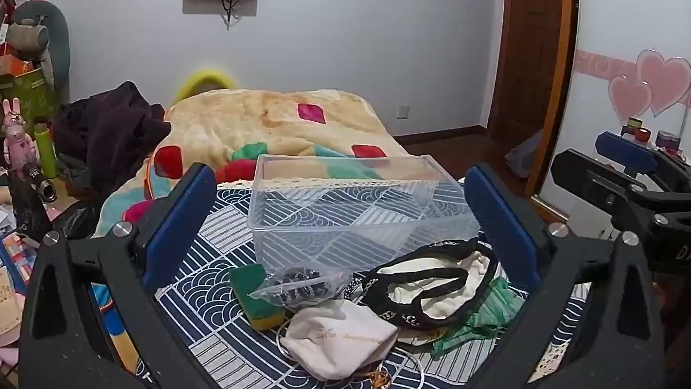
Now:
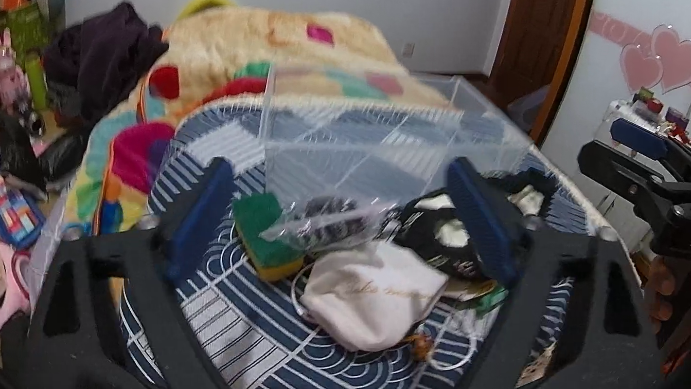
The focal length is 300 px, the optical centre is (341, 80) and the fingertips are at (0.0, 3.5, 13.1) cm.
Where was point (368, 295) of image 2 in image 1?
[329, 339]
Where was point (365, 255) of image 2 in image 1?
[332, 310]
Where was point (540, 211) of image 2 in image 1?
[487, 272]
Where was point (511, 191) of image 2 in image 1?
[459, 257]
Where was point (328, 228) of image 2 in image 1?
[299, 290]
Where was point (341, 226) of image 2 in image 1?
[309, 289]
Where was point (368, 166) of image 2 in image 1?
[345, 240]
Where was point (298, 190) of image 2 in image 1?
[284, 261]
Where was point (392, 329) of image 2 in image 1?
[346, 364]
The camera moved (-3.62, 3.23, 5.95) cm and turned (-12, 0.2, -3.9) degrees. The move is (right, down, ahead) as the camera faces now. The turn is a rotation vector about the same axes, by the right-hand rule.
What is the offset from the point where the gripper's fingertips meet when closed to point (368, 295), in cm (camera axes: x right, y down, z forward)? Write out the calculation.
In image 1: (329, 339)
Lens distortion: too large to triangulate
Depth by eye ≈ 13.5 cm
Right of the camera ≈ 1.5 cm
Down from the camera ≈ 11.9 cm
Offset = (right, down, depth) - fingertips = (1.5, 11.9, 13.5) - (0.0, 3.5, 13.1) = (1.5, 8.4, 0.4) cm
Between the fingers? no
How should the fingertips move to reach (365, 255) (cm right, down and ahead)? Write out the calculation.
In image 1: (332, 310)
Lens distortion: too large to triangulate
Depth by eye ≈ 16.8 cm
Right of the camera ≈ 1.6 cm
Down from the camera ≈ 11.2 cm
Offset = (right, down, depth) - fingertips = (1.6, 11.2, 16.8) - (0.0, 3.5, 13.1) = (1.6, 7.7, 3.7) cm
Between the fingers? no
